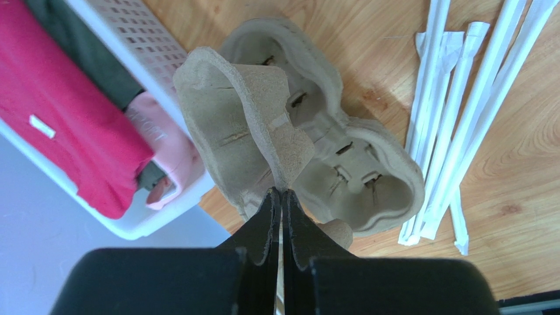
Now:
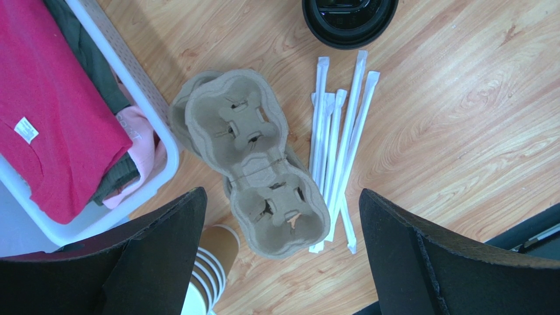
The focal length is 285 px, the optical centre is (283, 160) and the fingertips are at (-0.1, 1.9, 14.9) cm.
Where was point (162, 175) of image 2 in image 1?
[200, 183]
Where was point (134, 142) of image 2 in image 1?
[158, 146]
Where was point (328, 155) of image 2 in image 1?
[439, 129]
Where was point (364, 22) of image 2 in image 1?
out of view
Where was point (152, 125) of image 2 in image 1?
[171, 117]
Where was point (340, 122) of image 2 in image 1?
[467, 78]
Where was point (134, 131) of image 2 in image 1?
[155, 128]
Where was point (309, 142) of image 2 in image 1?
[408, 112]
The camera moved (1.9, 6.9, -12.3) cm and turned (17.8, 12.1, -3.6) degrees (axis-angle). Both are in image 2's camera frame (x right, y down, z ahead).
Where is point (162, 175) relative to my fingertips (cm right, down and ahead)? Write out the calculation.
In image 1: (200, 183)
Lens distortion: small
Without the rotation = (200, 183) rotated by (-17.8, -12.1, 3.6) degrees = (114, 276)
Disparity in y = 276 - 175 = 101 px
Pixels from centre = 276 - 160 = 116 px
Depth = (focal length × move down - pixels from centre × move ahead) / disparity = (285 × 6.9 - 116 × (-12.3)) / 101 = (1966.5 - (-1426.8)) / 101 = 3393.3 / 101 = 33.6 cm
Right of the camera ≈ -14.5 cm
Down from the camera ≈ 1.8 cm
Offset = (right, down, depth) - fingertips = (-14.5, 1.8, 33.6) - (-0.1, 1.9, 14.9) = (-14.4, -0.1, 18.7) cm
Would closing now pinch that exact spot? no
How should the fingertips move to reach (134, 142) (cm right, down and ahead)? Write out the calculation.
In image 1: (158, 146)
Lens distortion: small
Without the rotation = (158, 146) rotated by (-17.8, -12.1, 3.6) degrees = (70, 229)
Disparity in y = 229 - 142 = 87 px
Pixels from centre = 229 - 160 = 69 px
Depth = (focal length × move down - pixels from centre × move ahead) / disparity = (285 × 6.9 - 69 × (-12.3)) / 87 = (1966.5 - (-848.7)) / 87 = 2815.2 / 87 = 32.4 cm
Right of the camera ≈ -17.1 cm
Down from the camera ≈ -2.0 cm
Offset = (right, down, depth) - fingertips = (-17.1, -2.0, 32.4) - (-0.1, 1.9, 14.9) = (-17.0, -3.9, 17.5) cm
Would closing now pinch that exact spot? no
